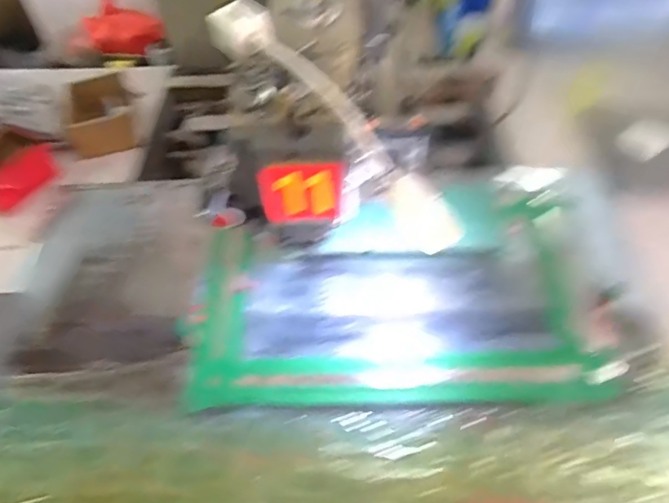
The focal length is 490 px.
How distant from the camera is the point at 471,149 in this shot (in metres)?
0.749

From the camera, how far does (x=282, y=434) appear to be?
0.493 metres

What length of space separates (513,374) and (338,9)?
417 mm

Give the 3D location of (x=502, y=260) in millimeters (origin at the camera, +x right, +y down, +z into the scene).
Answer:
(198, 10, 578)

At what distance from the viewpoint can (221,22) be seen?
469mm

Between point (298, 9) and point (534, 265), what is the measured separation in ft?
1.266

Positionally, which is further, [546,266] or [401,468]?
[546,266]

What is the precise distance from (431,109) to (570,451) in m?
0.519

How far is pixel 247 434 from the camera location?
49.5cm

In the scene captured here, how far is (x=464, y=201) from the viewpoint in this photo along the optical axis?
2.239ft

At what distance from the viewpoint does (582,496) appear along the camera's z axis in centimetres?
43.4

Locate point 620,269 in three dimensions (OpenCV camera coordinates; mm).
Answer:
(350, 21, 601)

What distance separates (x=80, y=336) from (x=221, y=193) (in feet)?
0.908

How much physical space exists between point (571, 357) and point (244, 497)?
0.354 m

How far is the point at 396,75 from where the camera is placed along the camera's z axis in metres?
0.662

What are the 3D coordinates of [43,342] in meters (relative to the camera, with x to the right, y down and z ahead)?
(-0.336, 0.105, 0.568)

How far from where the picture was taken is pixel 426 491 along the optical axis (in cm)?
45.2

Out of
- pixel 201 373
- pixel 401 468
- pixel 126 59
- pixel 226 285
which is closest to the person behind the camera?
pixel 401 468

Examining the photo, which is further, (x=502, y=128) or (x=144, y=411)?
(x=502, y=128)

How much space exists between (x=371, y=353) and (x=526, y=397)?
16.4 cm

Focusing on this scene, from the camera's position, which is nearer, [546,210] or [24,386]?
[24,386]

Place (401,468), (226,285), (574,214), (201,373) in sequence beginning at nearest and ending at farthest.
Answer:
(401,468) < (201,373) < (226,285) < (574,214)

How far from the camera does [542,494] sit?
0.441m
